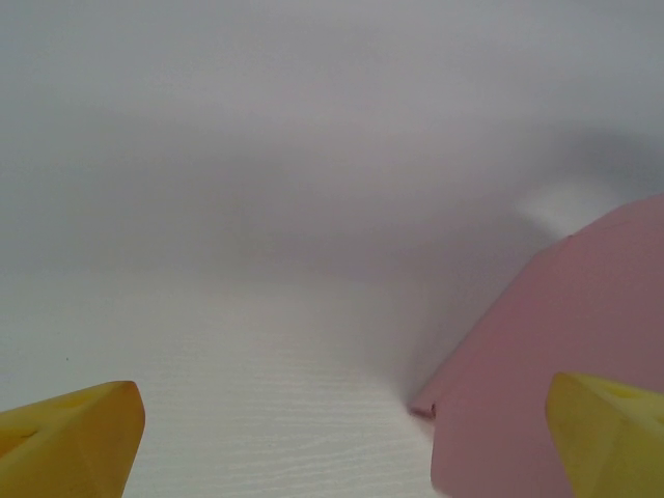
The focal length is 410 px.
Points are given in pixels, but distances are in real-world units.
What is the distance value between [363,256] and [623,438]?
0.665 ft

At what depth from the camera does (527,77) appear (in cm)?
34.9

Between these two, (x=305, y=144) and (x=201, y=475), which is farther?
(x=305, y=144)

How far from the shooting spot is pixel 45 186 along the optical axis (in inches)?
9.30

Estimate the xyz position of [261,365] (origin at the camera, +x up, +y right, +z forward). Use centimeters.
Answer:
(-6.7, -3.9, 23.5)

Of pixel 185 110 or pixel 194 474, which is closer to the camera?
pixel 194 474

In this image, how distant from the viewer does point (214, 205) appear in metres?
0.26

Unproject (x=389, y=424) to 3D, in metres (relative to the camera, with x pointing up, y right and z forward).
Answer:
(-0.105, 0.036, 0.242)

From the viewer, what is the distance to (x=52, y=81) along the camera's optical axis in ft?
0.84

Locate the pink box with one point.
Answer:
(560, 322)

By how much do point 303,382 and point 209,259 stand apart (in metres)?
0.09

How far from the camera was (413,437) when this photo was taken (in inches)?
9.56

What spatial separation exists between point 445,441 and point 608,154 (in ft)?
0.91

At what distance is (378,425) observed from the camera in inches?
9.45

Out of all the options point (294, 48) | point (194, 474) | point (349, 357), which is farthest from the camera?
point (294, 48)

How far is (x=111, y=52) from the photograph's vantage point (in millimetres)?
269

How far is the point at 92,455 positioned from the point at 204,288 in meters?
0.17

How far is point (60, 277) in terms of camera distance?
22.5 centimetres
